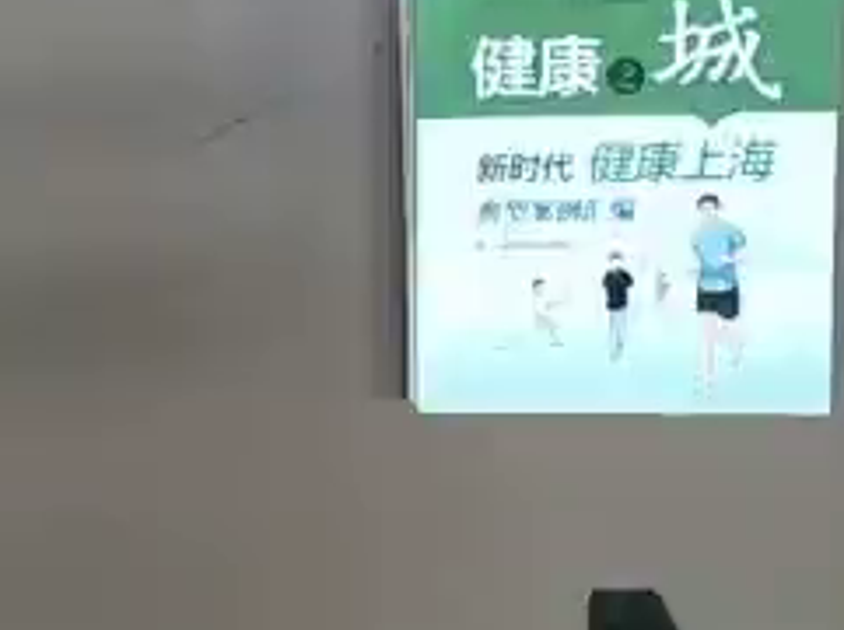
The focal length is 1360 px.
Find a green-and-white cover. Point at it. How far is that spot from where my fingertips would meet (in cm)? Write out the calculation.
Where the fingertips would meet: at (200, 599), depth ≈ 15.6 cm
Green-and-white cover: at (625, 5), depth ≈ 54.7 cm
Ahead = object depth - fingertip depth = 54.7 - 15.6 = 39.1 cm
Right of the fingertips ≈ 15.0 cm
Down from the fingertips ≈ -10.3 cm
Straight-line distance = sqrt(ahead^2 + right^2 + down^2) = sqrt(39.1^2 + 15.0^2 + (-10.3)^2) = 43.1 cm
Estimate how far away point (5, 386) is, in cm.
62.3
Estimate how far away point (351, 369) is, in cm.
61.5
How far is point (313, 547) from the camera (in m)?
0.63
